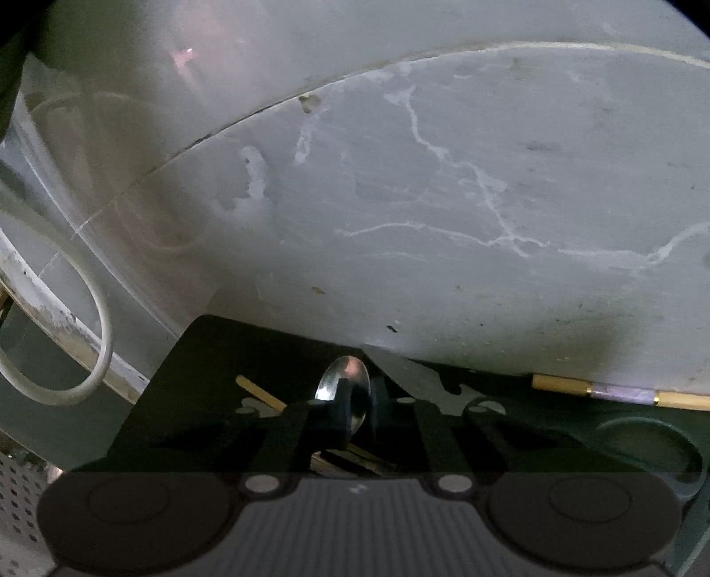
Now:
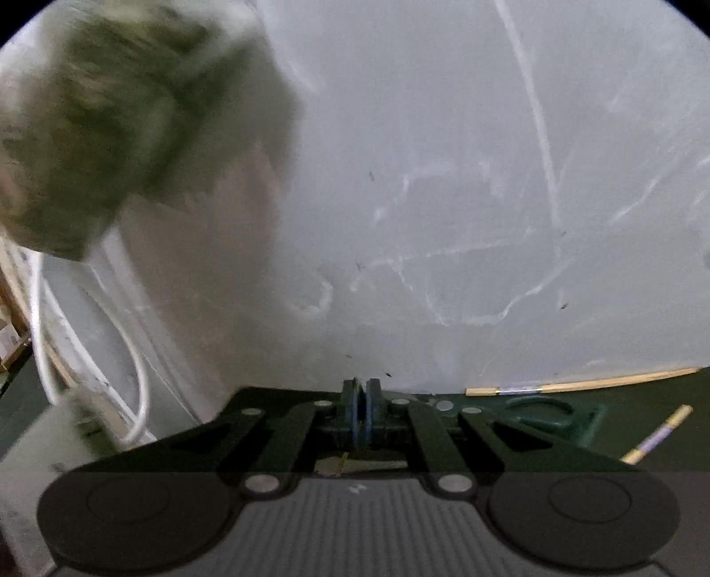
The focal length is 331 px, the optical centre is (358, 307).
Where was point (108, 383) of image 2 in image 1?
[73, 314]
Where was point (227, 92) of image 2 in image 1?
out of view
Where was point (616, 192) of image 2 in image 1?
out of view
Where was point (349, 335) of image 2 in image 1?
[313, 255]
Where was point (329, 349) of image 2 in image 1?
[287, 276]
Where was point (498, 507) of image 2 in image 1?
on the gripper
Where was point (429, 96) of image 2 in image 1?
out of view
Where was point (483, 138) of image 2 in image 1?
out of view
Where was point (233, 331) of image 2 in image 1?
[165, 245]
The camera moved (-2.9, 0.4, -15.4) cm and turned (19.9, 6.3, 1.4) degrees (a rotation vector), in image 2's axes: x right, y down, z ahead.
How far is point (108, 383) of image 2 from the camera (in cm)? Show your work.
Same point in image 1: (73, 314)
Lens distortion: too large to triangulate
Depth ≈ 43.0 cm
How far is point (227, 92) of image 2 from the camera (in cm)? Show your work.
Same point in image 1: out of view, so can't triangulate
Depth ≈ 20.1 cm
